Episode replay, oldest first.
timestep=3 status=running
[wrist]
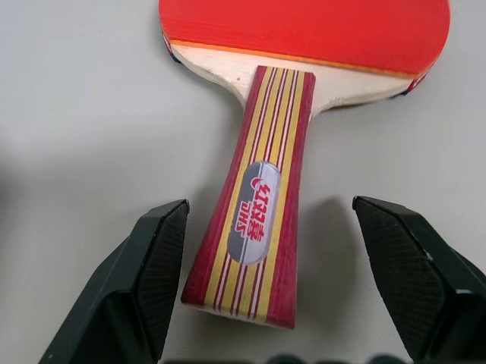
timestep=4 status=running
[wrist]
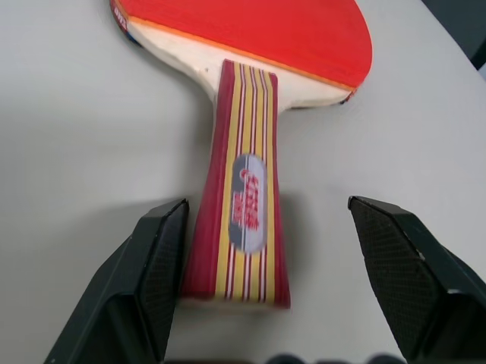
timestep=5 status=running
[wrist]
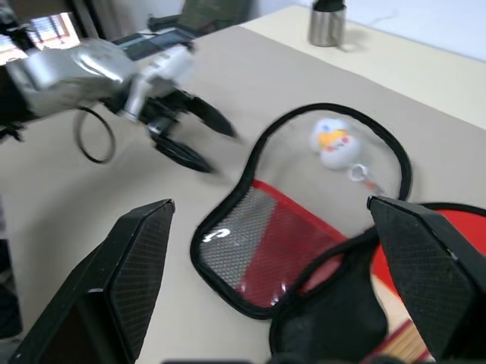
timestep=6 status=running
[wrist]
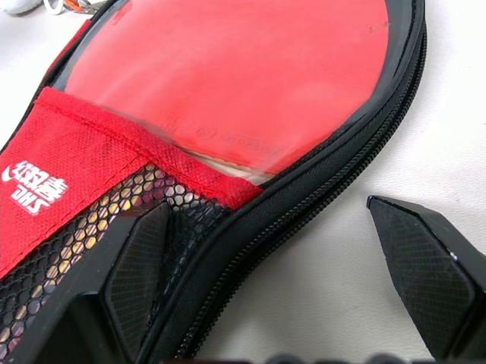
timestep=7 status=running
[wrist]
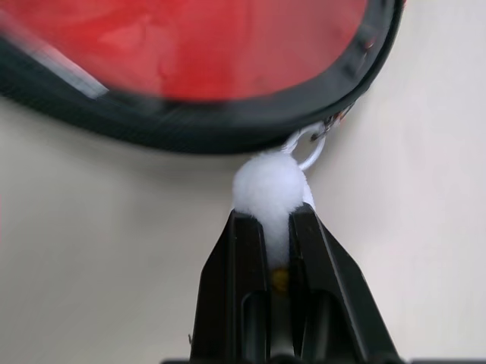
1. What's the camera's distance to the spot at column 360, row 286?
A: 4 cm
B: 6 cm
B
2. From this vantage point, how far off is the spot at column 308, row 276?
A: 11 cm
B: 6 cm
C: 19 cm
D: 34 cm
B
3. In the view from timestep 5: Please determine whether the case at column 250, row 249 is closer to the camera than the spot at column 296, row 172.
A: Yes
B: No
A
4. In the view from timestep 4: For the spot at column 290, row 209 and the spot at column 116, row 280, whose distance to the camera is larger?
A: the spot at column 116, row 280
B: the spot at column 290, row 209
B
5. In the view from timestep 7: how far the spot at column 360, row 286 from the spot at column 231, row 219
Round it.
3 cm
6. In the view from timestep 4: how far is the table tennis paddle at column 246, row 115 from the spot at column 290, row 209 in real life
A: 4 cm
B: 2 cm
A
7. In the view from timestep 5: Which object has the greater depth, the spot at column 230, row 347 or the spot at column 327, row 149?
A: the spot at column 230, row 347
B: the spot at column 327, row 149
B
